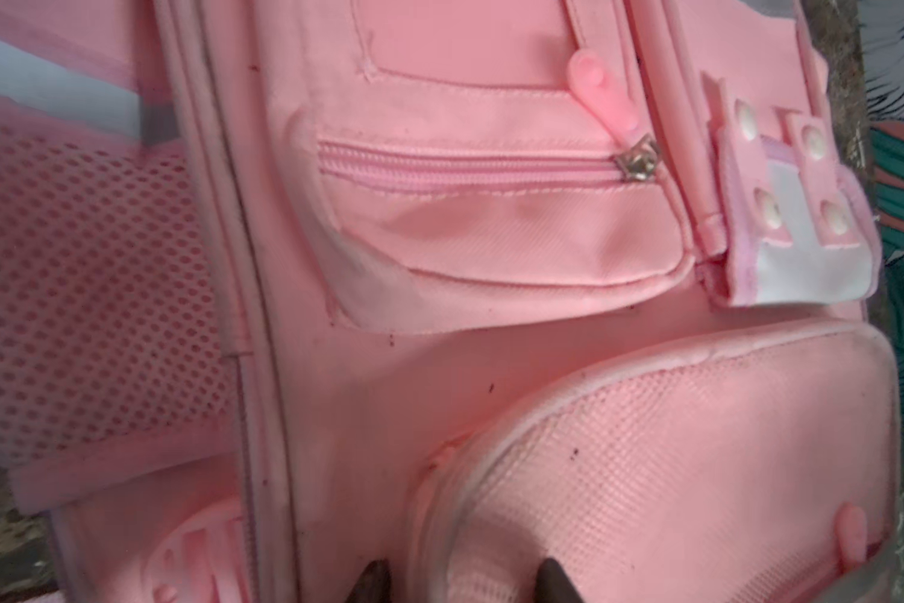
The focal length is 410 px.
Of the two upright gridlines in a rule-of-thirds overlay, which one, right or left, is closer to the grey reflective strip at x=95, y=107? left
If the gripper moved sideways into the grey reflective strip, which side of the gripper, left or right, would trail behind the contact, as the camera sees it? right
